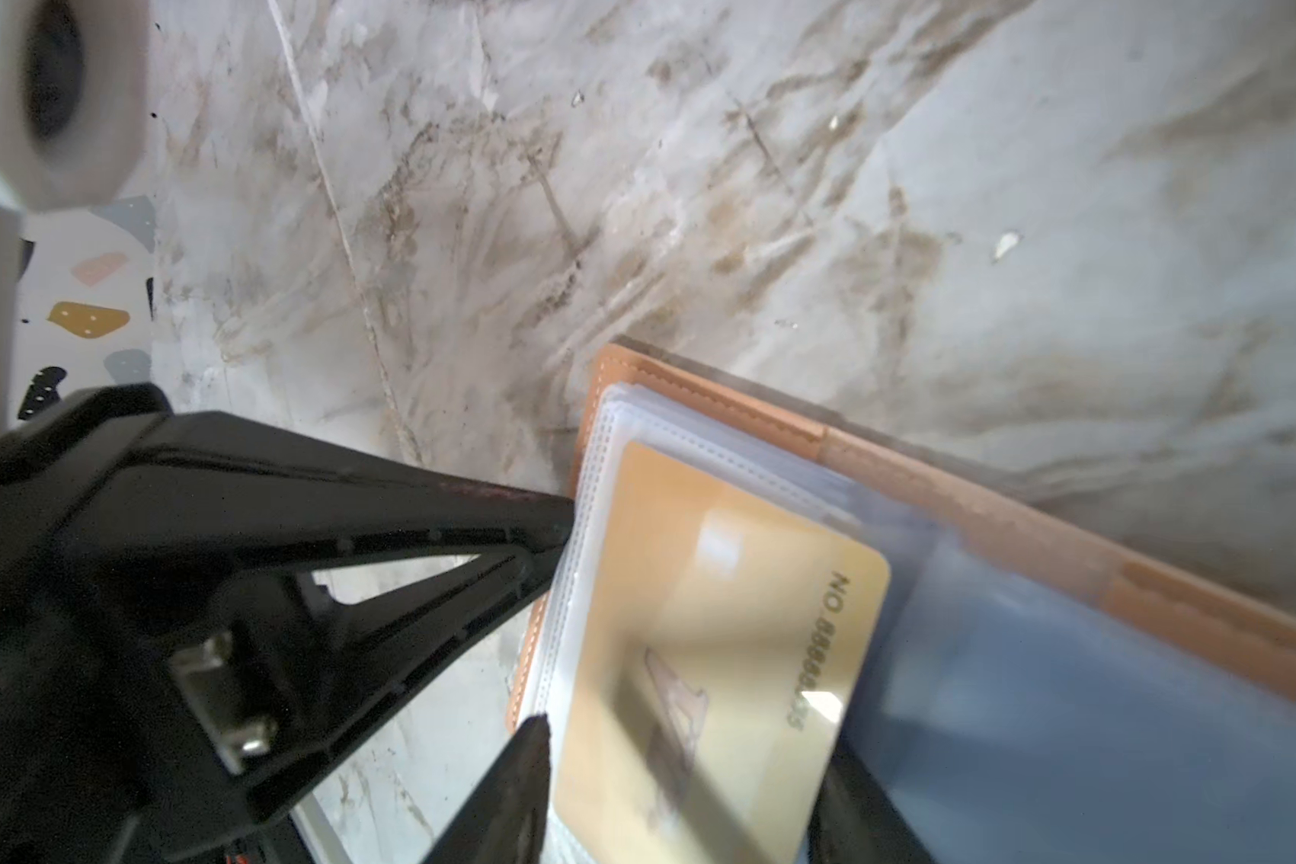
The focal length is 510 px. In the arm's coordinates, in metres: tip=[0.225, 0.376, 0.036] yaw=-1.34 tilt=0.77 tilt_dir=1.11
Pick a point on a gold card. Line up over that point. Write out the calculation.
Gold card: at (738, 598)
Spot straight below the gripper: (684, 738)
Gap right in the image ≈ 0.012 m
Gap up in the image ≈ 0.027 m
Image right, in the arm's axes = (cos(yaw), sin(yaw)) = (cos(-1.34), sin(-1.34)) = (0.229, -0.973)
Image up, in the arm's axes = (-sin(yaw), cos(yaw)) = (0.973, 0.229)
Move = gap right × image right + gap up × image up = 0.012 × (0.229, -0.973) + 0.027 × (0.973, 0.229) = (0.029, -0.005) m
Target = tip + move = (0.225, 0.376) + (0.029, -0.005) = (0.254, 0.371) m
Distance to move = √(0.029² + (-0.005)²) = 0.029 m
Lined up already (within 0.02 m)? 0.029 ≥ 0.02, so no
